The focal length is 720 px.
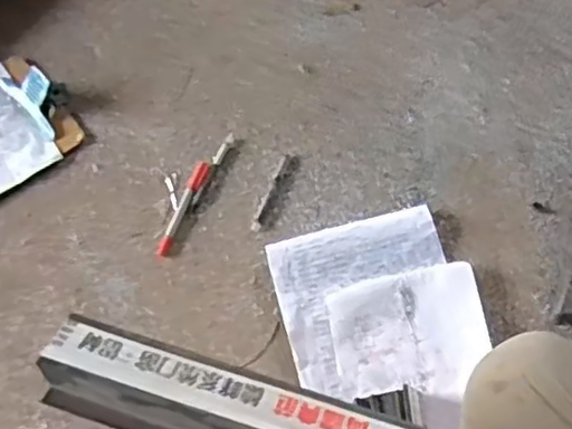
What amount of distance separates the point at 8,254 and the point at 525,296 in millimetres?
654

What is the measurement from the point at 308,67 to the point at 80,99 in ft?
1.083

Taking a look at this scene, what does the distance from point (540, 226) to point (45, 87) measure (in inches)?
28.07

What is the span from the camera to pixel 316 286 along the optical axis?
34.49 inches

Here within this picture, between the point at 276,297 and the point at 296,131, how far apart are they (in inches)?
9.72

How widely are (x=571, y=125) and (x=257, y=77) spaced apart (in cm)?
44.9

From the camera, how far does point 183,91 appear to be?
1.054 m

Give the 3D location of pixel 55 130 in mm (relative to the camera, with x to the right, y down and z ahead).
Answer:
(-316, -119, 1056)

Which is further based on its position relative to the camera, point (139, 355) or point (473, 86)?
point (473, 86)

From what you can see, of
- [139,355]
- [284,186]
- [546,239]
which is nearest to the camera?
[139,355]

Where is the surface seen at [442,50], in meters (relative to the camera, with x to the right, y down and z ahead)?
(0.229, -0.239, 1.023)

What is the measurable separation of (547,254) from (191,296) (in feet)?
1.452

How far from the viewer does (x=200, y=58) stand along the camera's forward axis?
3.524ft

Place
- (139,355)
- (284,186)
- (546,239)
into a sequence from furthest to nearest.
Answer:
(284,186) > (546,239) > (139,355)

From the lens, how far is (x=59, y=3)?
3.871 feet

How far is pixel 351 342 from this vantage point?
2.774ft

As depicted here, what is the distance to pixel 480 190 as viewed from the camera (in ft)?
2.965

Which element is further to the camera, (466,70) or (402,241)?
(466,70)

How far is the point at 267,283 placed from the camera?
900mm

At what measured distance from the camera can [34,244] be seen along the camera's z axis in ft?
3.212

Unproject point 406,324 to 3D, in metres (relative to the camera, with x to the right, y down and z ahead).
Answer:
(0.143, 0.130, 0.844)

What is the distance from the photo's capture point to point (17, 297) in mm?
954
